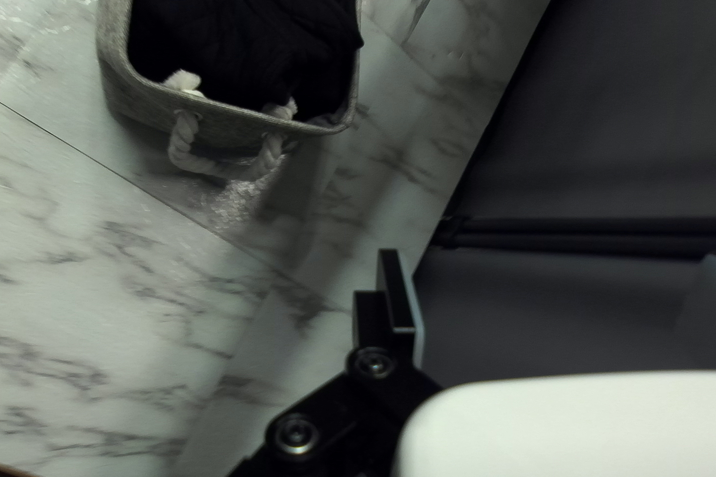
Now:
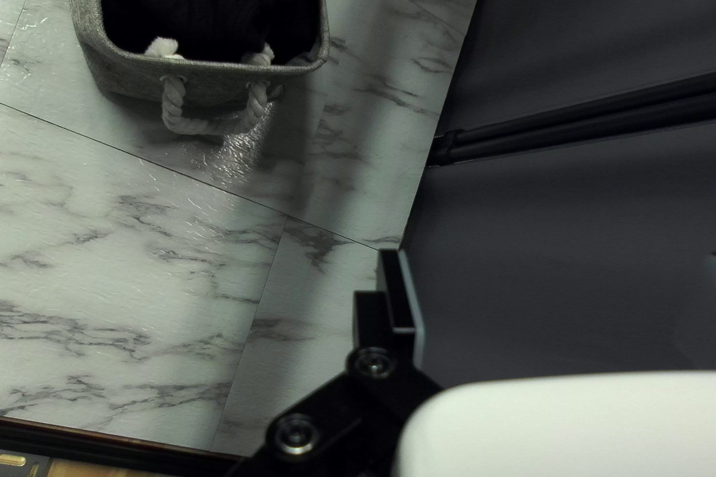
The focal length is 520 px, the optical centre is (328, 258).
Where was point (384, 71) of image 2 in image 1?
[402, 145]
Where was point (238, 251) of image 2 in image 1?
[220, 300]
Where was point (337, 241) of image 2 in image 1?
[324, 307]
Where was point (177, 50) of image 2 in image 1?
[198, 86]
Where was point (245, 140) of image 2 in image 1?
[248, 188]
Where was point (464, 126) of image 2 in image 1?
[473, 214]
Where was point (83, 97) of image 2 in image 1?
[90, 113]
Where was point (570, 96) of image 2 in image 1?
[587, 206]
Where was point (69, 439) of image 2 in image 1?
out of view
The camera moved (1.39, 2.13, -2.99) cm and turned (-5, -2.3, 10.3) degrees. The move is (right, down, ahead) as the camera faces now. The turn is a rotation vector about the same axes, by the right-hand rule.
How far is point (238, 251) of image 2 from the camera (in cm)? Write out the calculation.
In image 1: (220, 300)
Lens distortion: small
Without the rotation = (220, 300) rotated by (5, 2.3, -10.3) degrees = (247, 271)
Disparity in y = 271 − 251 = 20 px
Pixels from centre = 271 − 258 = 13 px
Depth = (focal length × move down − pixels from centre × move ahead) ÷ disparity = (520 × 2.13 − 13 × (-2.99)) ÷ 20 = (1107.6 − (-38.87)) ÷ 20 = 1146.47 ÷ 20 = 57.3 cm
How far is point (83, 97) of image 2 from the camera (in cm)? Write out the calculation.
In image 1: (90, 113)
Lens distortion: small
Without the rotation = (90, 113) rotated by (5, 2.3, -10.3) degrees = (83, 110)
Disparity in y = 110 − 97 = 13 px
Pixels from centre = 110 − 258 = -148 px
Depth = (focal length × move down − pixels from centre × move ahead) ÷ disparity = (520 × 2.13 − (-148) × (-2.99)) ÷ 13 = (1107.6 − 442.52) ÷ 13 = 665.08 ÷ 13 = 51.2 cm
